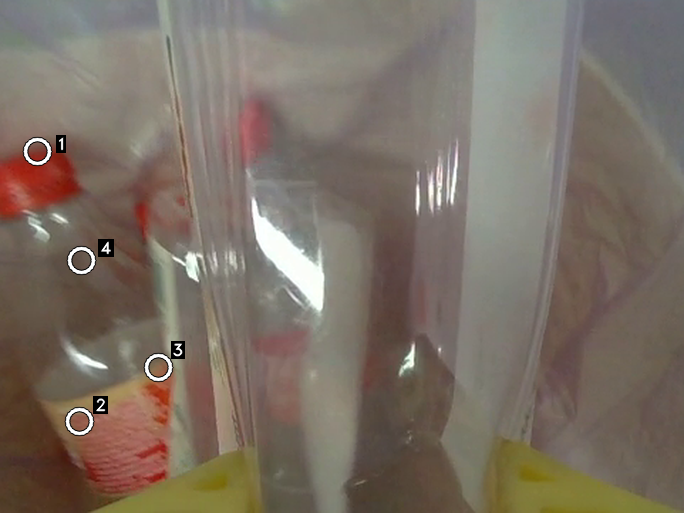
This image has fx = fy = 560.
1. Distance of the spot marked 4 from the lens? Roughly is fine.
21cm.
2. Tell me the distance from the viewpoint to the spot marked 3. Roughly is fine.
21cm.
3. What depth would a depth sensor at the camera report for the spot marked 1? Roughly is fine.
20cm.
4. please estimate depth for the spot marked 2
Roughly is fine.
20cm.
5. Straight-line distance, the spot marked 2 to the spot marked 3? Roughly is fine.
3cm.
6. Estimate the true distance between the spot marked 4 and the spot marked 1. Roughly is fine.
4cm.
